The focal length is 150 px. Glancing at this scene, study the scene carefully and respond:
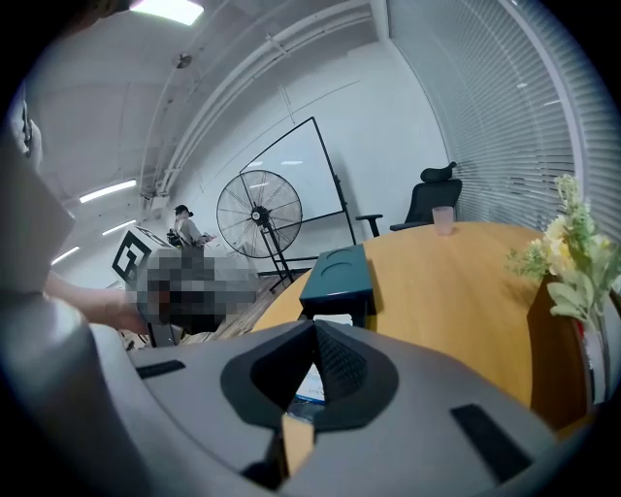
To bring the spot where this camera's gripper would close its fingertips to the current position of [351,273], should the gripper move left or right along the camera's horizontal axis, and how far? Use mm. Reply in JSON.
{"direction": "right", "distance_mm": 93}

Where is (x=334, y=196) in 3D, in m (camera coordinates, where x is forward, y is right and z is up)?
(1.237, 0.187, 0.469)

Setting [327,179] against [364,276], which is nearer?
[364,276]

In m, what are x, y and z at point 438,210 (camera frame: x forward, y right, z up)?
(0.425, 0.451, 0.144)

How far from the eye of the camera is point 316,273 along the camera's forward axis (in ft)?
1.234

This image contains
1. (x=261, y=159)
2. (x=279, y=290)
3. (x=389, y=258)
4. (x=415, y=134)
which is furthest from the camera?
(x=279, y=290)

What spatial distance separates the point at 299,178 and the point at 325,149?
0.360 m

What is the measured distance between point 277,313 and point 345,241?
146.5cm

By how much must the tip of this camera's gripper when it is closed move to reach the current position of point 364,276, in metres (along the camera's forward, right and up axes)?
(0.184, 0.113, -0.001)

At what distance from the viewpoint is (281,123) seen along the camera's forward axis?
1466 millimetres

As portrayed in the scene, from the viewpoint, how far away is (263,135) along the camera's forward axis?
1615 mm

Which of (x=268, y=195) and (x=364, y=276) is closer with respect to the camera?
(x=364, y=276)

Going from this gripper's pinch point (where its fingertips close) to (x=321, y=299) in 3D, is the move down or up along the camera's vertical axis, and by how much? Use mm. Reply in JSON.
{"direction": "down", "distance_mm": 45}

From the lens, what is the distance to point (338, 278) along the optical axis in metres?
0.319

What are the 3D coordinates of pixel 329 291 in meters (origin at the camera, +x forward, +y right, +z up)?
(0.284, 0.033, -0.083)

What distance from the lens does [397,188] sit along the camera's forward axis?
49.99 inches

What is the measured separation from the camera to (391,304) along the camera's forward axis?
0.897ft

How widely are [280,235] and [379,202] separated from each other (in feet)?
3.451

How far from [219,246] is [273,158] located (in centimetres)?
234.4

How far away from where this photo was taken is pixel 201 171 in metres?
2.359

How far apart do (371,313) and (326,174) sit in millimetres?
1204

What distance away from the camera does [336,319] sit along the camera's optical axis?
271mm

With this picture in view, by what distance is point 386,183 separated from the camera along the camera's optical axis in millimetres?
1302

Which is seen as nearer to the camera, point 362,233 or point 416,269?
point 416,269

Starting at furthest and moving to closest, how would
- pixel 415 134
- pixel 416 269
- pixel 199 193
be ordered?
pixel 199 193, pixel 415 134, pixel 416 269

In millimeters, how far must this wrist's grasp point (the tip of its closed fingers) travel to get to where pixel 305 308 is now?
204

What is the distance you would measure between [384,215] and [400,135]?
32.12 inches
